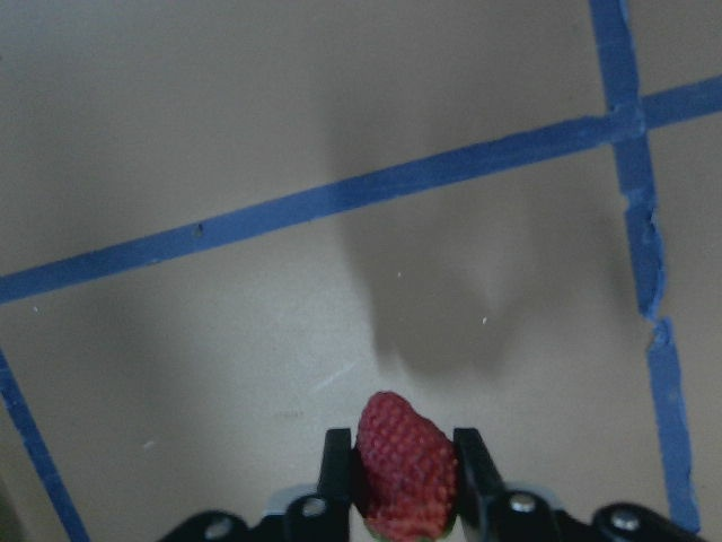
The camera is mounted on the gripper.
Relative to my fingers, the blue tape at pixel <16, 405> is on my left.
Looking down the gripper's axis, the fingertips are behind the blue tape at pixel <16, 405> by 4.5 centimeters.
